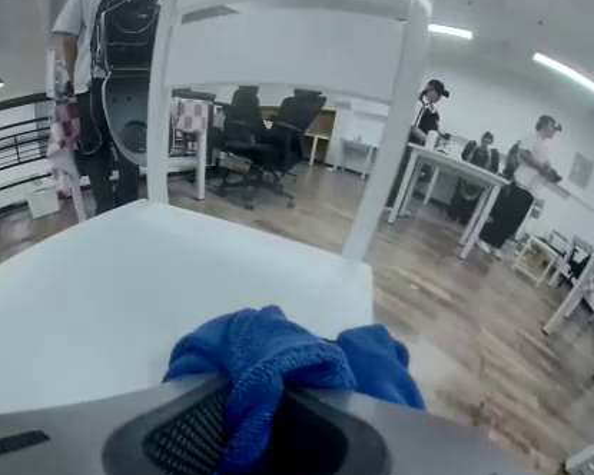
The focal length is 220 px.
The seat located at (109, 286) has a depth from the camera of 145 mm.
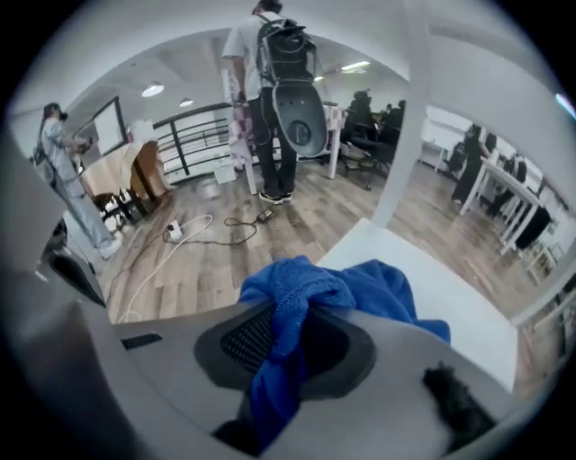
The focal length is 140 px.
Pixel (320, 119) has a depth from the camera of 666 mm.
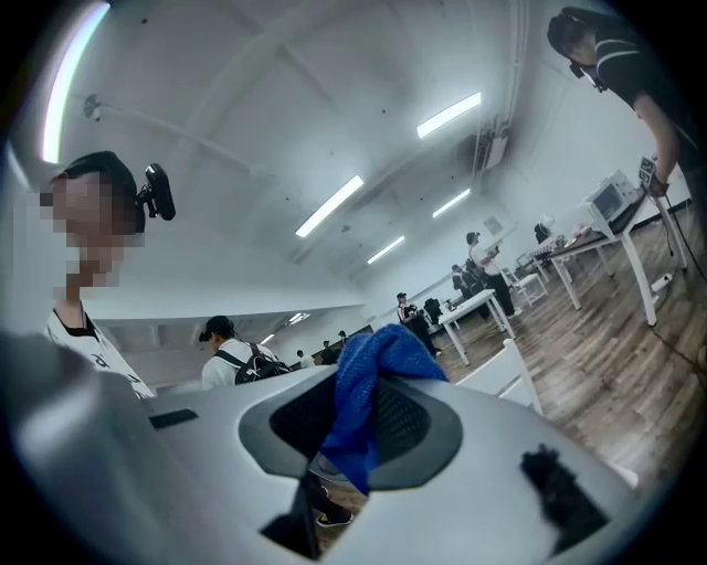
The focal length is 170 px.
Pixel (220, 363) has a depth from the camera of 740 mm.
